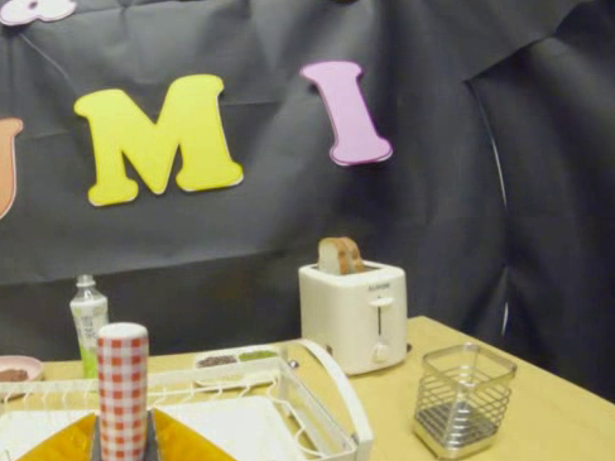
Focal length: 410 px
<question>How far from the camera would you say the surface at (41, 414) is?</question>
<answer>Roughly 39.4 cm</answer>
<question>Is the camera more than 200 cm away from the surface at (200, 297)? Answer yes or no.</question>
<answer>No</answer>
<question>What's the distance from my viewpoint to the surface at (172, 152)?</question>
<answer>Roughly 86.0 cm</answer>
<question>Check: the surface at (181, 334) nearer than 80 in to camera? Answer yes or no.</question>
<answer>Yes</answer>
